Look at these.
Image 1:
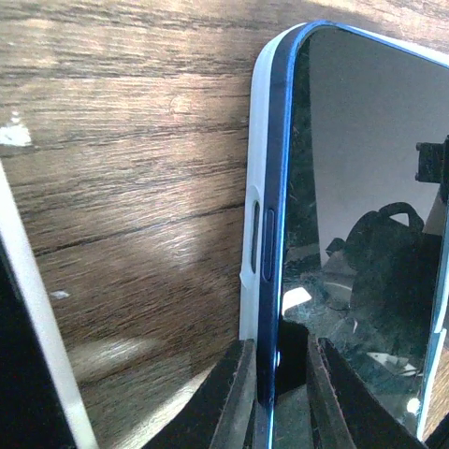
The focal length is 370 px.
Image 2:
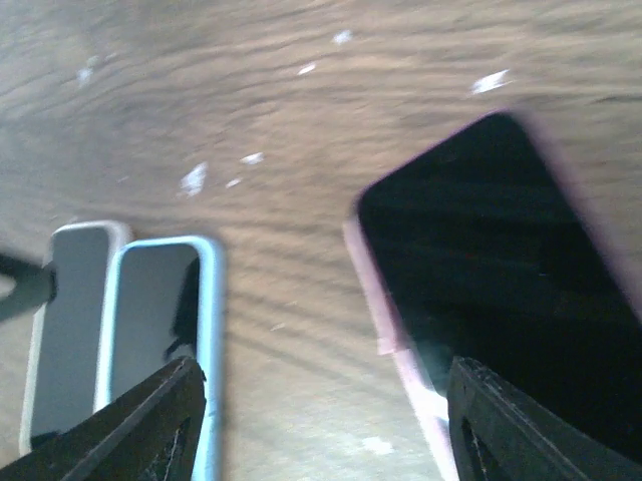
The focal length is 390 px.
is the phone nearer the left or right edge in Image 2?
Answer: Left.
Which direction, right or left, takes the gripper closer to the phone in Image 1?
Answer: Right.
